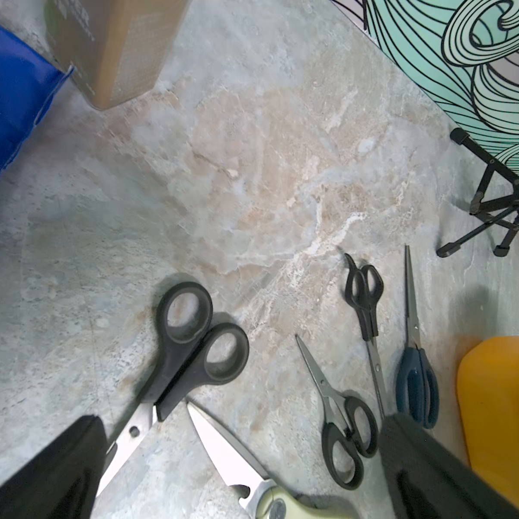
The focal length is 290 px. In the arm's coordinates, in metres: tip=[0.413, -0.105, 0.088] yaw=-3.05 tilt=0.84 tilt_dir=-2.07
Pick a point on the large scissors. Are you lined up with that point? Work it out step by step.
Large scissors: pixel (186, 370)
Going straight down, the gripper lands at: (171, 390)
Gap right in the picture ≈ 0.008 m
Gap up in the picture ≈ 0.008 m
Picture right, in the arm's axes = (cos(yaw), sin(yaw)) = (cos(-3.05), sin(-3.05)) = (-0.996, -0.091)
Picture up, in the arm's axes = (-sin(yaw), cos(yaw)) = (0.091, -0.996)
Move = gap right · picture right + gap up · picture up = 0.008 · (-0.996, -0.091) + 0.008 · (0.091, -0.996) = (-0.007, -0.009) m
New position = tip + move = (0.413, -0.105) + (-0.007, -0.009) = (0.406, -0.114) m
Distance to move = √((-0.007)² + (-0.009)²) = 0.011 m
Lined up (within 0.02 m)? 0.011 < 0.02, so yes
